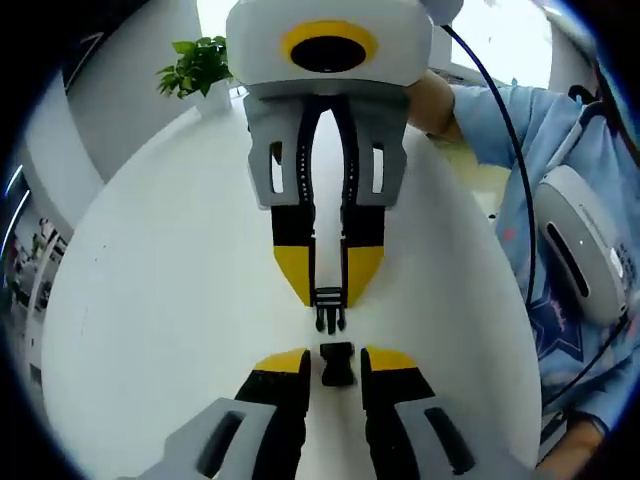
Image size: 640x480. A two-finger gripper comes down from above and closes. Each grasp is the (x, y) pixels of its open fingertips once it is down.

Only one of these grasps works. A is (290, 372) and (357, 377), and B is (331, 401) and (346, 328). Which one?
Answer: B

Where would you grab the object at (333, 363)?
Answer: [[306, 397], [368, 330]]

